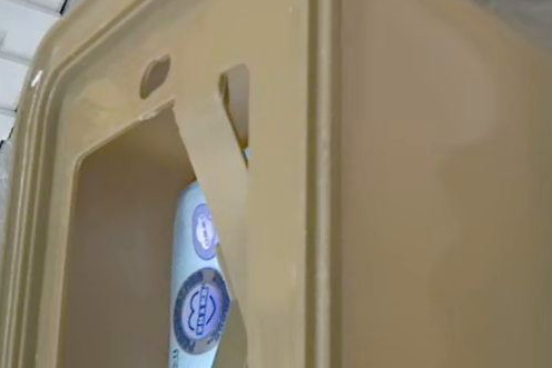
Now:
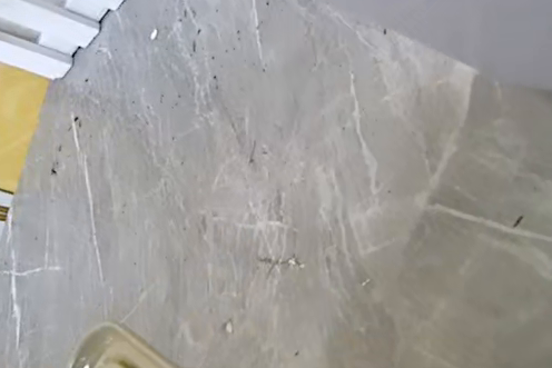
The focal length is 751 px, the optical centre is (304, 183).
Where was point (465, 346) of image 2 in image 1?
hidden
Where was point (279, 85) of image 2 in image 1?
hidden
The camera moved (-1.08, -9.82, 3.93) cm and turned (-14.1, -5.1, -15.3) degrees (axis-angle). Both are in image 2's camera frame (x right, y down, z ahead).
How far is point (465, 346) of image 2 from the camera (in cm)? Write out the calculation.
Match in image 1: hidden, so can't triangulate
Depth by eye: about 20.2 cm
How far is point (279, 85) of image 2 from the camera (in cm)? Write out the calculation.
Match in image 1: hidden, so can't triangulate
Depth by eye: about 28.9 cm
